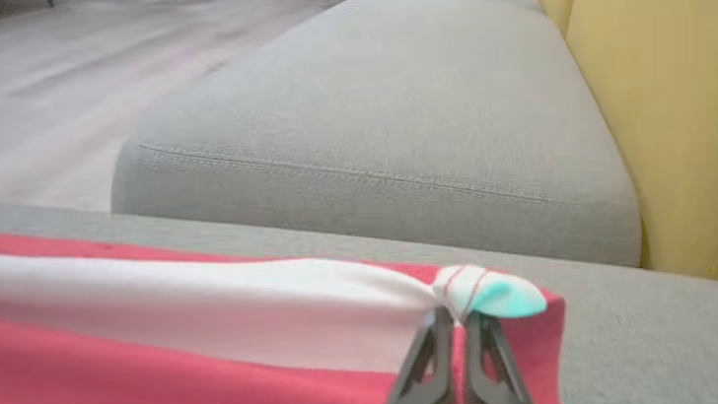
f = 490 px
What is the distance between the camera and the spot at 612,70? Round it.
Estimated at 30 in.

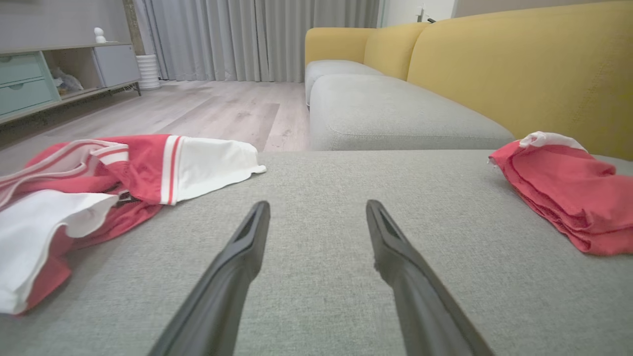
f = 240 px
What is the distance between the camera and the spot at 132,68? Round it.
Estimated at 89 in.

